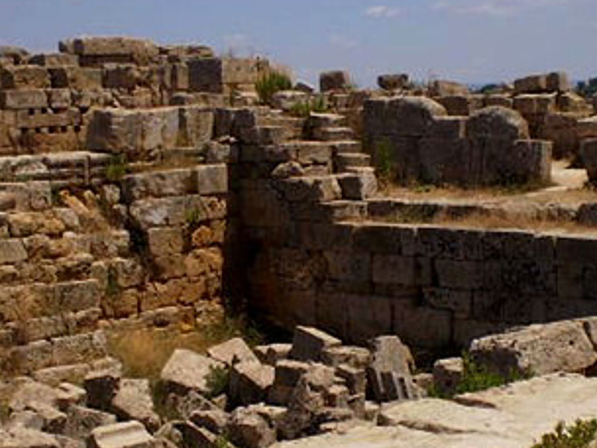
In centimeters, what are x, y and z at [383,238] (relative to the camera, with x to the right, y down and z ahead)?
(97, 17, 1334)

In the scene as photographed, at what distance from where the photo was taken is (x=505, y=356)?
28.7ft

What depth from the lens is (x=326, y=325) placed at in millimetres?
13968

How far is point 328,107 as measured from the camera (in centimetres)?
1727

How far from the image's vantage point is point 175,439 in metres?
9.41

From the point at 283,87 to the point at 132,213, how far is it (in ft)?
17.5

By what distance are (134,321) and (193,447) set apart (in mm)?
3883

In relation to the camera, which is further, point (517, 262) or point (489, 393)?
point (517, 262)

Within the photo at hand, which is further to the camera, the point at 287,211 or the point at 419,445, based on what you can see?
the point at 287,211

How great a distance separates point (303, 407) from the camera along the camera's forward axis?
9.21 metres

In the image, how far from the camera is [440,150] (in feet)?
50.5

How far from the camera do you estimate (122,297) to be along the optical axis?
12911mm

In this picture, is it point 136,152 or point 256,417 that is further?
point 136,152

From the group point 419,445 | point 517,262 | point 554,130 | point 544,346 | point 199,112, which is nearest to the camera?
point 419,445

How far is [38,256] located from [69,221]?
0.67 metres

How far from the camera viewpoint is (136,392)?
1009 cm

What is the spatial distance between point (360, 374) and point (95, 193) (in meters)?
4.45

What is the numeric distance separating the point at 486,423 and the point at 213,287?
7473mm

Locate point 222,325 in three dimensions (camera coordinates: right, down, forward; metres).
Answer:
(-0.90, 1.21, 13.95)

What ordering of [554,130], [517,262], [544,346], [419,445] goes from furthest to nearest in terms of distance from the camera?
[554,130] > [517,262] > [544,346] > [419,445]

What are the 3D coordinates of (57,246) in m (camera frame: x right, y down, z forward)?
(-2.47, 0.24, 12.09)

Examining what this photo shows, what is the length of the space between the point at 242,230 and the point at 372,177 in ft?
5.69

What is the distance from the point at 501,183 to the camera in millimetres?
14848
